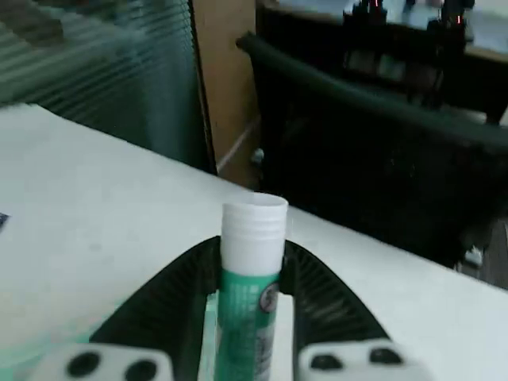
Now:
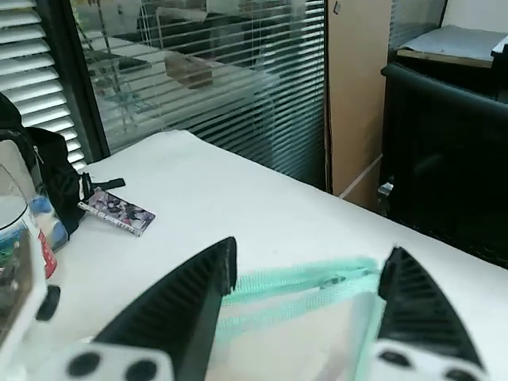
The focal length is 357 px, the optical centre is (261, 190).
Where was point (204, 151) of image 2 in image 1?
[61, 129]
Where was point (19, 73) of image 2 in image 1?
out of view
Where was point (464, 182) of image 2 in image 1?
[317, 149]
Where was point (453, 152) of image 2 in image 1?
[306, 123]
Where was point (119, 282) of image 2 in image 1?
out of view
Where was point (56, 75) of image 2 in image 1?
out of view
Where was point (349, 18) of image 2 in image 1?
out of view
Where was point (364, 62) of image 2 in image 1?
[233, 21]
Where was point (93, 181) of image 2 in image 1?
out of view
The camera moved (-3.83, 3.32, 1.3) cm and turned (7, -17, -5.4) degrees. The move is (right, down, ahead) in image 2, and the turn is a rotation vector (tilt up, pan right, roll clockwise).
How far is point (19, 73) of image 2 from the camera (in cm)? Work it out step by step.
In image 1: out of view, so can't triangulate
Depth ≈ 59.1 cm
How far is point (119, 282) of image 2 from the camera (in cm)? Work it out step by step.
In image 1: out of view, so can't triangulate
Depth ≈ 47.8 cm
